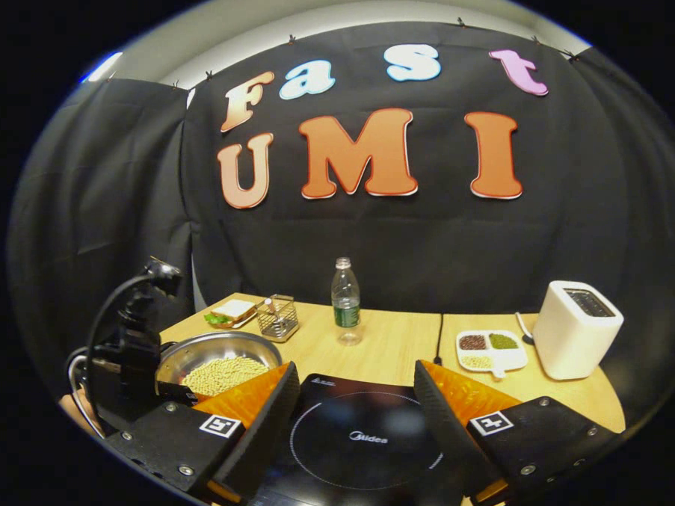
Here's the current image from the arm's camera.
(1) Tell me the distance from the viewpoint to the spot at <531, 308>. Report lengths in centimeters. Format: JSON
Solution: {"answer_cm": 53.8}
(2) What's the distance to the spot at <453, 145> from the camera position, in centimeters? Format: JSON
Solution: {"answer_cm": 53.6}
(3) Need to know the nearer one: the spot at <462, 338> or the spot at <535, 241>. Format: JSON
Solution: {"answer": "spot at <462, 338>"}
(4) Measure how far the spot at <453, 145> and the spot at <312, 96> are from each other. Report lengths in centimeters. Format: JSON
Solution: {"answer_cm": 45.7}
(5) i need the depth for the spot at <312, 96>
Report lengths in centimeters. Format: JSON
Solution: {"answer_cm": 62.7}
